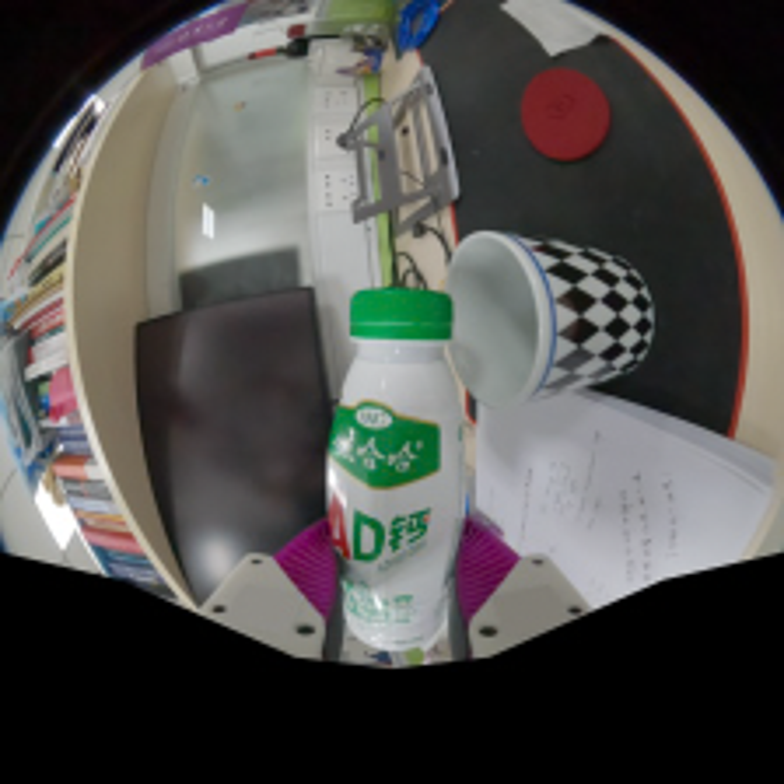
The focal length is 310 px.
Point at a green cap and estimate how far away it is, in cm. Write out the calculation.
Position in the image: (383, 313)
Edges: (400, 288), (400, 337)
Size in the image = 337 - 288 = 49 px
Real size ≈ 1.5 cm
Distance = focal length × real size / size in the image = 310 × 1.5 / 49 = 9.5 cm
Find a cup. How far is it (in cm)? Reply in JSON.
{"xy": [568, 313], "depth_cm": 9.4}
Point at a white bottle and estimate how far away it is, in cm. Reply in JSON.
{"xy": [411, 460], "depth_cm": 9.1}
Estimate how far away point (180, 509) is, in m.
0.362
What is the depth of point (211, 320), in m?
0.399
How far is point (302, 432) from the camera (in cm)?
42.9
